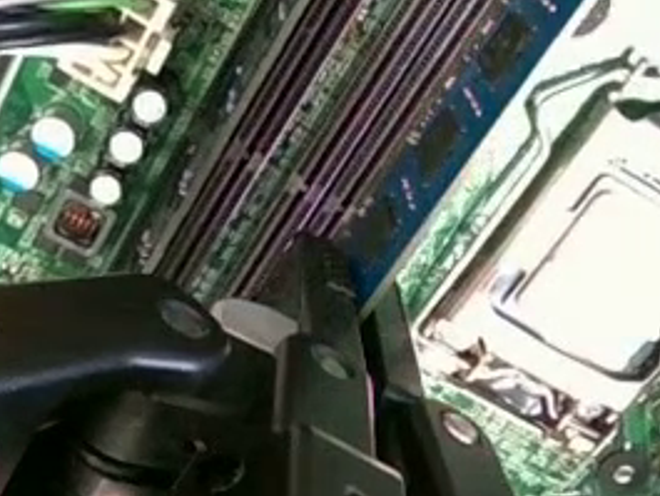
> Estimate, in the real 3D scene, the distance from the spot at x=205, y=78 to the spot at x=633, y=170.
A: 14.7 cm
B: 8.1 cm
B: 8.1 cm
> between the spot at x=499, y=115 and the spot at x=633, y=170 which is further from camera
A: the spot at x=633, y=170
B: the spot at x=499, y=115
A: the spot at x=633, y=170
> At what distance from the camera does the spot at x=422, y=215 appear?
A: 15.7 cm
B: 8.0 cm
A: 15.7 cm
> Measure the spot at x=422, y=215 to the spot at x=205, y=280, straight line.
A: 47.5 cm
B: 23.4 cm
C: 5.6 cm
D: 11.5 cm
C: 5.6 cm
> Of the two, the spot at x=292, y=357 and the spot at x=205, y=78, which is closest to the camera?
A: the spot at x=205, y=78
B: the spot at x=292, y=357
B: the spot at x=292, y=357
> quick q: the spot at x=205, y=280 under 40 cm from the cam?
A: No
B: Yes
B: Yes
